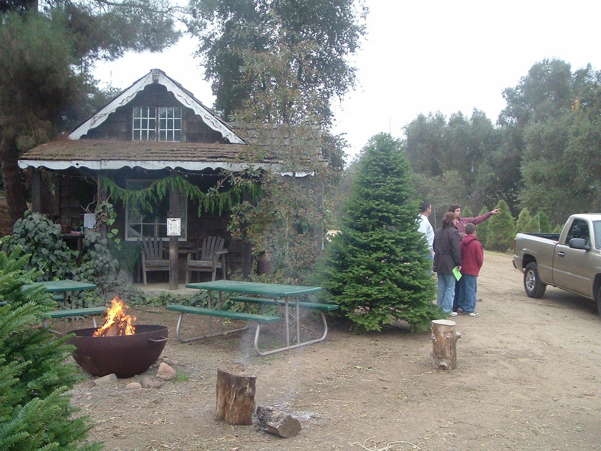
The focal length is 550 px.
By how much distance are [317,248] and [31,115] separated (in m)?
8.83

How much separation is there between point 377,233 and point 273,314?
215 centimetres

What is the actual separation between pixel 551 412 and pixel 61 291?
246 inches

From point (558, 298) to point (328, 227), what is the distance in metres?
6.18

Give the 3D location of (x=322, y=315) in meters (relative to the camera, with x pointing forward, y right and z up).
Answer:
(7.96, 0.31, -1.31)

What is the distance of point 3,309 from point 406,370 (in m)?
4.94

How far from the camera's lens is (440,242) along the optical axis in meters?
9.26

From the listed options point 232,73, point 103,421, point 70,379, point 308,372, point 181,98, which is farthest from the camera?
point 232,73

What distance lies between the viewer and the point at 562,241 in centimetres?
1073

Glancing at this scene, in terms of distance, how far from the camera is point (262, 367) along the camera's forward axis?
6500 mm

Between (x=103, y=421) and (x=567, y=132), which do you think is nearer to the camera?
(x=103, y=421)

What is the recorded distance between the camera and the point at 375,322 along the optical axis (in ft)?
25.9

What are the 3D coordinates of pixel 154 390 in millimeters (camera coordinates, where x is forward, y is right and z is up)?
(5605, -1495, -1686)

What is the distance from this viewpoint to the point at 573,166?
24469mm

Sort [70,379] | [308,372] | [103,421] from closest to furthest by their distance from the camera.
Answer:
[70,379] → [103,421] → [308,372]

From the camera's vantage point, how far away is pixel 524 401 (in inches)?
207

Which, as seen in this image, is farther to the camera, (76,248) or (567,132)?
(567,132)

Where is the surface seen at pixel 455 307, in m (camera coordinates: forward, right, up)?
(10.05, 2.85, -1.50)

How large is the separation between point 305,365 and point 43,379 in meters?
4.45

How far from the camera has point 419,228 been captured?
9.00 m

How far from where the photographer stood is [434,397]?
5414 mm

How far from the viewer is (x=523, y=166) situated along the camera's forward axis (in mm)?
27859

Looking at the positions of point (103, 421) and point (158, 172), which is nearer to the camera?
point (103, 421)
